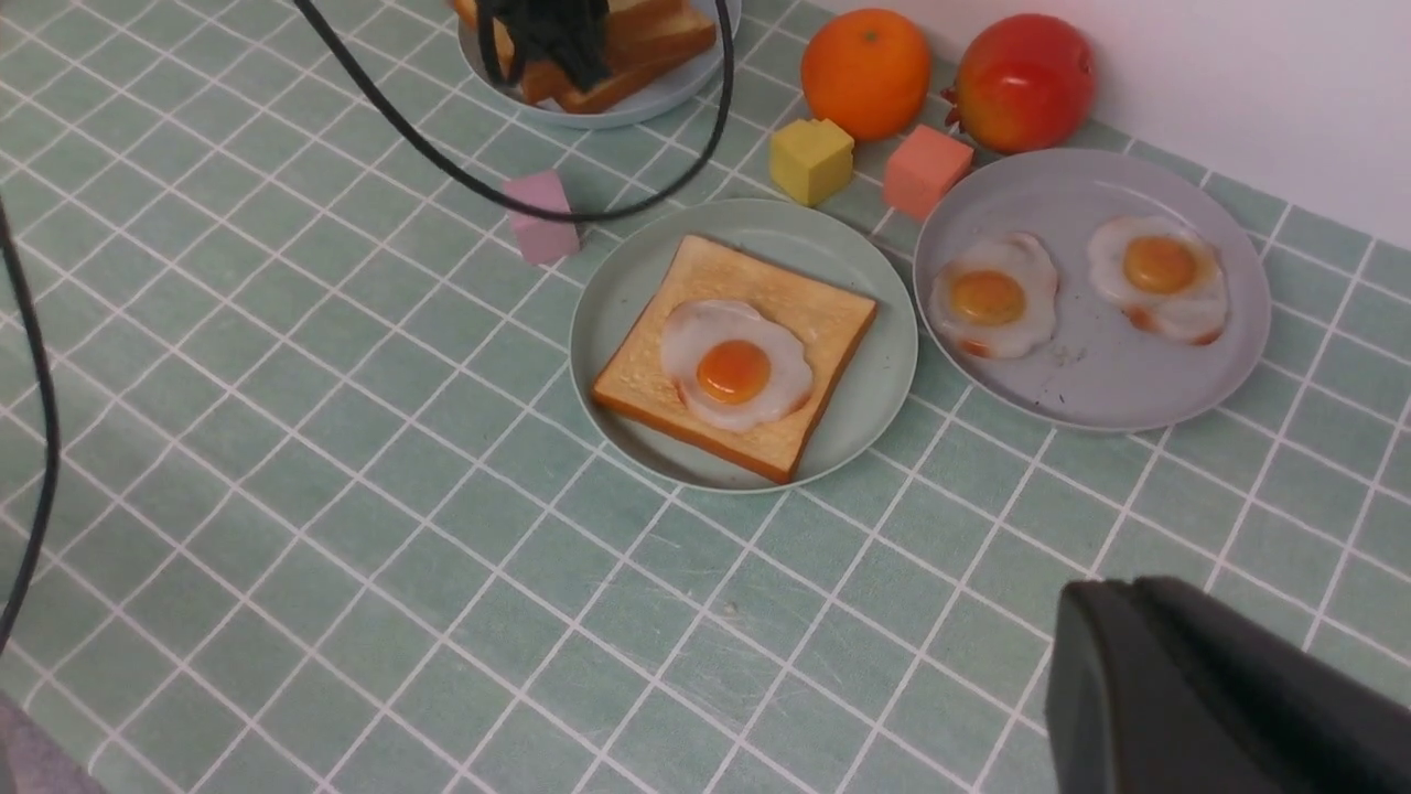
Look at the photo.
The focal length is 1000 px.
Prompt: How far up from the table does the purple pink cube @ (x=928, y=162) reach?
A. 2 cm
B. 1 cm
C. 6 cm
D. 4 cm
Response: D

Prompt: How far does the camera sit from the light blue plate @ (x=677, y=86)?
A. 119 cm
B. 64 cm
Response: B

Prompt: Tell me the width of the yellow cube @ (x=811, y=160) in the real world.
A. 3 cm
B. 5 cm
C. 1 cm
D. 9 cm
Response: B

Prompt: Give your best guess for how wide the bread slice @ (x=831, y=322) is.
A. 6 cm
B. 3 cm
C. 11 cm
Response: C

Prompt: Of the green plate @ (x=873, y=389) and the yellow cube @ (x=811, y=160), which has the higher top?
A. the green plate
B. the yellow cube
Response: B

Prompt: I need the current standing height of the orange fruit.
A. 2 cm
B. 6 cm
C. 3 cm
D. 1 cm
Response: B

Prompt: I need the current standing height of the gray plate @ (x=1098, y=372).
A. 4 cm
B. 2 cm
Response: B

